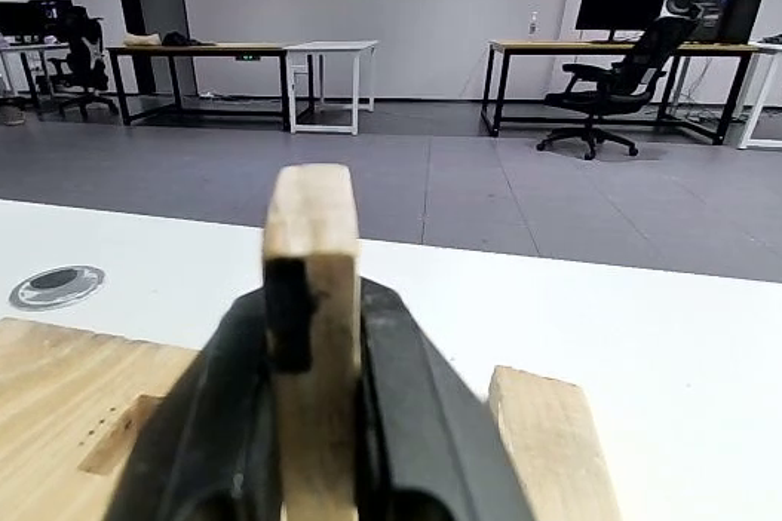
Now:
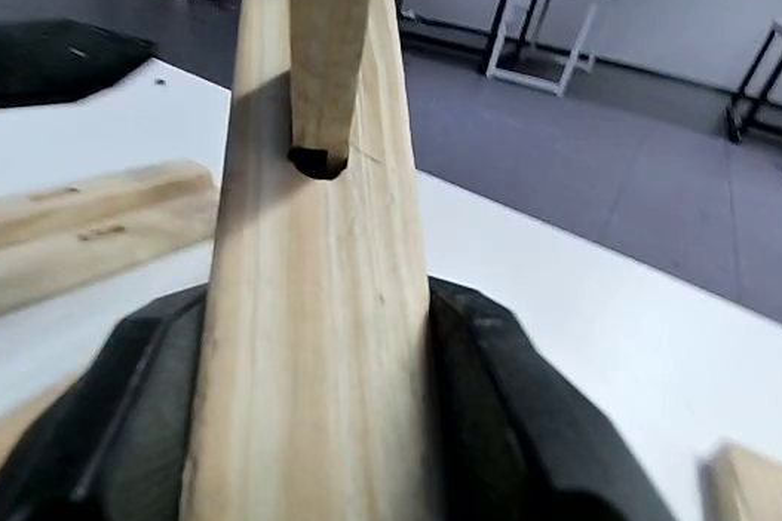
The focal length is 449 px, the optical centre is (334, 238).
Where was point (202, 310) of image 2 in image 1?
on the gripper
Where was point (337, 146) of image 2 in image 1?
moved
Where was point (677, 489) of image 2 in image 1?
hidden
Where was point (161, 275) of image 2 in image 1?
out of view
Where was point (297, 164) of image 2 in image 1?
moved
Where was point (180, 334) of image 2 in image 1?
on the gripper
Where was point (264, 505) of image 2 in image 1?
out of view
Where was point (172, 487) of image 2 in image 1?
on the gripper
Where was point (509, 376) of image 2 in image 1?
on the gripper
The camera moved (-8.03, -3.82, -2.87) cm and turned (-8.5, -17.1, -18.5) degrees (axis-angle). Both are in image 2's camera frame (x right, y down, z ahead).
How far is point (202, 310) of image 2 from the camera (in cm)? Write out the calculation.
Match in image 1: it moves with the camera, so can't triangulate
Estimated depth ~ 8.1 cm
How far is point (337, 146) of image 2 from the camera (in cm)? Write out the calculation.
Match in image 1: it moved, so can't triangulate
Estimated depth ~ 8.8 cm
